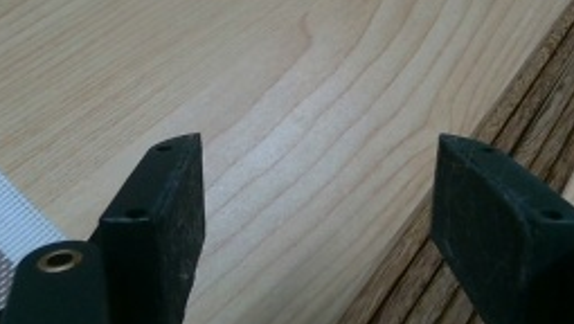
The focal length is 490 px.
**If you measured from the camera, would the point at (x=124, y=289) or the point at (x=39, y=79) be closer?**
The point at (x=124, y=289)

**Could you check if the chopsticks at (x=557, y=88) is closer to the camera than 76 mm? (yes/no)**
No

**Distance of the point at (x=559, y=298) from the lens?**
71 mm

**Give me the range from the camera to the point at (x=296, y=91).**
177 mm

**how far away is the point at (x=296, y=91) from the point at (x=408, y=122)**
41 mm

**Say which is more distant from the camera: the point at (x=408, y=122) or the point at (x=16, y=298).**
The point at (x=408, y=122)

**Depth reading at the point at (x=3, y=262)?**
136 mm

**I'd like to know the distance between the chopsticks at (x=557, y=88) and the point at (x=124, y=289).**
173 mm

